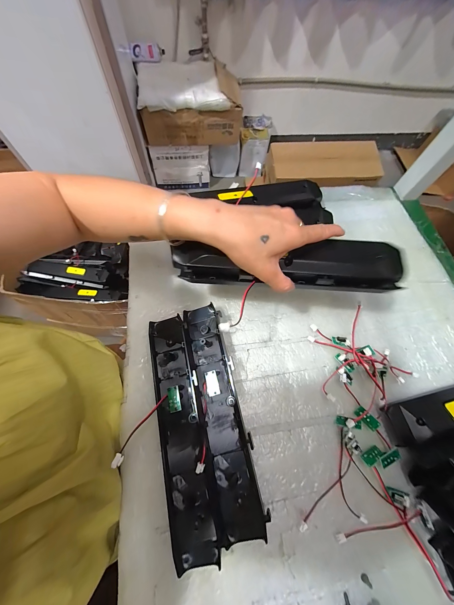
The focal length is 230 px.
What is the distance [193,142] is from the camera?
1.263m

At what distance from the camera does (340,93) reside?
4.015 ft

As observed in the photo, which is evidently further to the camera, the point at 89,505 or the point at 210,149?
the point at 210,149

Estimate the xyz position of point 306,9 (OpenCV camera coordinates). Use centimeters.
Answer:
(34.2, -126.4, 97.8)

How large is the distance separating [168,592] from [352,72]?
6.845 ft

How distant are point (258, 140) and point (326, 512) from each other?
164.7 centimetres

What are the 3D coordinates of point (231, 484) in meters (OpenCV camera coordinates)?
(0.006, 0.215, 0.267)

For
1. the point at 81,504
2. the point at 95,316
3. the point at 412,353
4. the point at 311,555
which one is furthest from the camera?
the point at 95,316

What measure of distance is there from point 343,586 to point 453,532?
0.129 m

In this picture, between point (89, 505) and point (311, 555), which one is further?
point (311, 555)

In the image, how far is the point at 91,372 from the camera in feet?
0.866

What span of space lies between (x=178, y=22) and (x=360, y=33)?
2.860 ft

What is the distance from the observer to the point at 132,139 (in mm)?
1252

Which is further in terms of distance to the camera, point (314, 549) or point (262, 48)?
point (262, 48)

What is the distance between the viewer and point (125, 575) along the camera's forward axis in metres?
0.240

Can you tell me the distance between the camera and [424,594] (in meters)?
0.241

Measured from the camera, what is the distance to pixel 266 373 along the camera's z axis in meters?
0.324

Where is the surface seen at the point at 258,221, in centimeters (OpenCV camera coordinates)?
(3.1, -8.0, 22.5)

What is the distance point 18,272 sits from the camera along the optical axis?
78.6 cm

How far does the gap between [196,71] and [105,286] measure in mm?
1150

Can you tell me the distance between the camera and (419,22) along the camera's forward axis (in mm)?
1041

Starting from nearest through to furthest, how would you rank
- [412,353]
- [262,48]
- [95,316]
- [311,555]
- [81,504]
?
[81,504] < [311,555] < [412,353] < [95,316] < [262,48]

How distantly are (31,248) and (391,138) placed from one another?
84.62 inches
